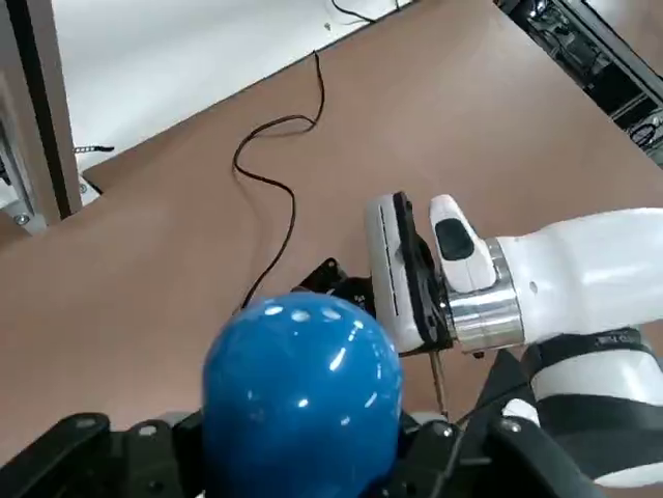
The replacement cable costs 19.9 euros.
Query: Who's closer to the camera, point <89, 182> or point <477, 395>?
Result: Point <89, 182>
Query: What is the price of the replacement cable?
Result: The replacement cable costs 19.9 euros.
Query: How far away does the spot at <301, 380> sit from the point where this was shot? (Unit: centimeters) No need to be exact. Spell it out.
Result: Ten centimetres
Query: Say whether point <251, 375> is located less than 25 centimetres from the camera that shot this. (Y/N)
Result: Y
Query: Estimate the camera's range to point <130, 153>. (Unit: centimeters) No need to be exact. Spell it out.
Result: Forty-seven centimetres
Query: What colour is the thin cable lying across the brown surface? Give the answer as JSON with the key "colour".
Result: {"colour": "black"}
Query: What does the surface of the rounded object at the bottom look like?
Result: It is smooth and glossy, with bright spots of reflected light.
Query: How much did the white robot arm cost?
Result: Can't tell from the photo.
